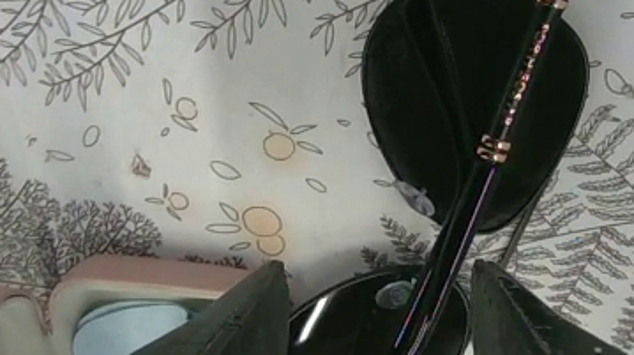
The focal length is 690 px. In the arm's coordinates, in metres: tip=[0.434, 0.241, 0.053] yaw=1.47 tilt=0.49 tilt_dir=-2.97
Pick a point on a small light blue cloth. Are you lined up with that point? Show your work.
Small light blue cloth: at (112, 331)
Spot straight below the gripper: (399, 203)
Error right in the image ~ -0.088 m
Error up in the image ~ -0.045 m
Image right, in the arm's axes = (cos(yaw), sin(yaw)) = (cos(1.47), sin(1.47)) = (0.101, 0.995)
Image up, in the arm's axes = (-sin(yaw), cos(yaw)) = (-0.995, 0.101)
Move = error right * image right + error up * image up = -0.088 * (0.101, 0.995) + (-0.045) * (-0.995, 0.101) = (0.036, -0.092) m
Target = tip + move = (0.434, 0.241) + (0.036, -0.092) = (0.470, 0.149) m
Distance to move = sqrt(0.036**2 + (-0.092)**2) = 0.099 m
Lined up (within 0.02 m)? 0.099 >= 0.02, so no
